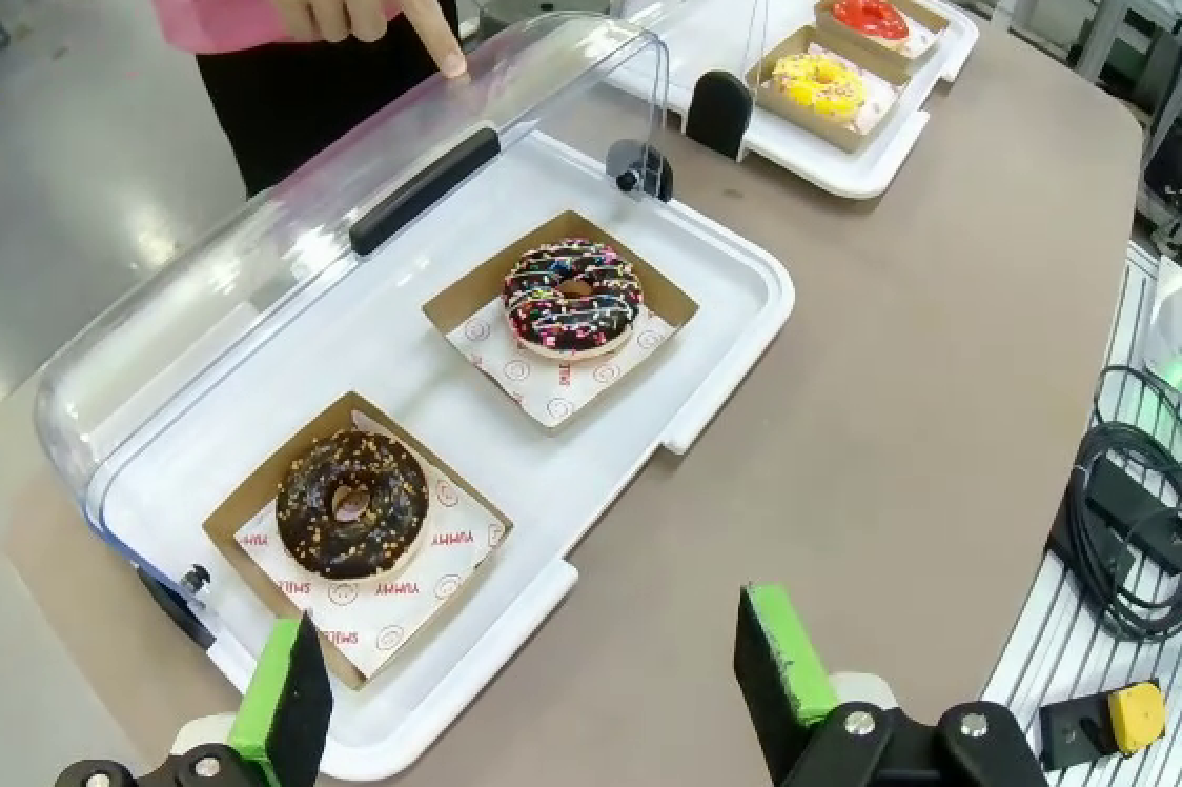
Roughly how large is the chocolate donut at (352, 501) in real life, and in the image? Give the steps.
Physical size ≈ 9.2 cm
Edge pixels: (324, 575), (380, 434)
Size in pixels = √((380 - 324)² + (575 - 434)²) = 152 px
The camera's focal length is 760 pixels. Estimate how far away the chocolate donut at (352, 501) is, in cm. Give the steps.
Distance from the camera = focal length × physical size / size in pixels = 760 × 9.2 / 152 = 46.0 cm
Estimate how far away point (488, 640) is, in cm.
40.5
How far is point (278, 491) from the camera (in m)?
0.47
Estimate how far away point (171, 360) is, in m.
0.32
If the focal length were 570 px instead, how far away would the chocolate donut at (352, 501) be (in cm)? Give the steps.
Distance from the camera = focal length × physical size / size in pixels = 570 × 9.2 / 152 = 34.5 cm
